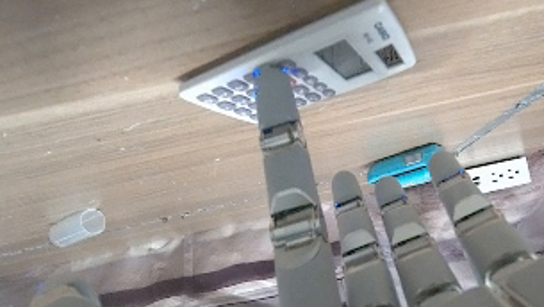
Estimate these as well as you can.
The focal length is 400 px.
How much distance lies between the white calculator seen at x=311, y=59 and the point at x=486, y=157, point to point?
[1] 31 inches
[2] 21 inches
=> [2]
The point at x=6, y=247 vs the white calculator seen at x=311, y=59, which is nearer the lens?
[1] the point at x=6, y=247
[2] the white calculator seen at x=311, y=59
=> [2]
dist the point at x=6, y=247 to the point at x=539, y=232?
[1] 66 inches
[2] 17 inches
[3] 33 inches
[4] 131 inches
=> [3]
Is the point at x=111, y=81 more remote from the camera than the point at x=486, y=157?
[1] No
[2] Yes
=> [1]
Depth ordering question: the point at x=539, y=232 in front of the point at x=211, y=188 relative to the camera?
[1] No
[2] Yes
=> [1]
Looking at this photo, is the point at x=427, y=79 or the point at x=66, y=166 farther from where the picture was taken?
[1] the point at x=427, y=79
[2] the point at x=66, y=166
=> [2]
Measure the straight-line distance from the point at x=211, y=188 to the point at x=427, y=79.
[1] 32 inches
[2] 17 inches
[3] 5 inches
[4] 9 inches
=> [4]
